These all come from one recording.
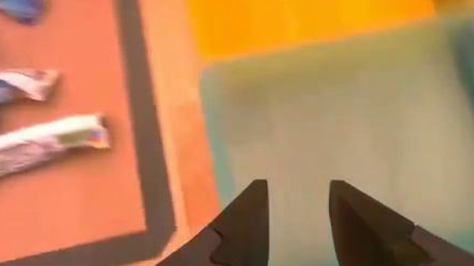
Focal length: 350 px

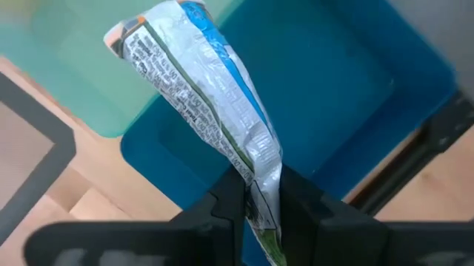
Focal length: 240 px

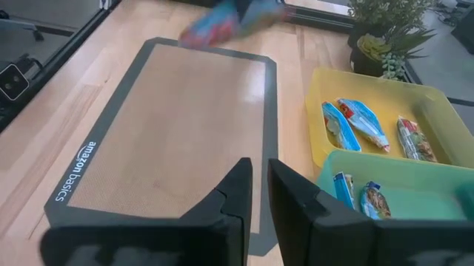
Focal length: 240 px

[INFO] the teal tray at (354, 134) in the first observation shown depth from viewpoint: 32.1 centimeters
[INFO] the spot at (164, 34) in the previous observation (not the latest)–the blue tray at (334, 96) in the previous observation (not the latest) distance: 23.6 centimeters
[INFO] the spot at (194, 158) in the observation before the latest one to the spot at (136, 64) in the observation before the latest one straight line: 20.6 centimeters
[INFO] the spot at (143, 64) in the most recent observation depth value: 47.9 centimeters
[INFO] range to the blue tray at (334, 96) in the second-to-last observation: 27.0 centimeters
